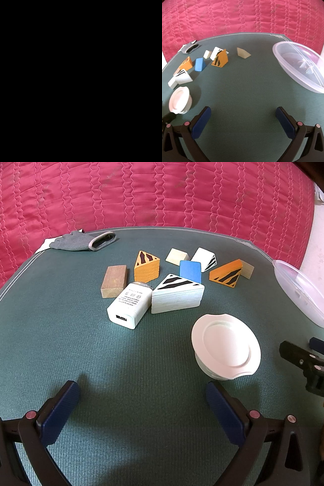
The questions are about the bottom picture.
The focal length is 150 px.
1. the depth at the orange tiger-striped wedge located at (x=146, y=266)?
17.5 cm
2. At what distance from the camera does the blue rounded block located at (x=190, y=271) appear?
18.4 cm
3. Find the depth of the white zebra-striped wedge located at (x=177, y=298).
14.9 cm
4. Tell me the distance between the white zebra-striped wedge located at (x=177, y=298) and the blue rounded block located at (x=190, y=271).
6.6 cm
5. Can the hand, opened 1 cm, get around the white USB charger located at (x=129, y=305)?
no
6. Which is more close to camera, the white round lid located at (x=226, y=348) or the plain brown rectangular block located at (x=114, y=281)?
the white round lid
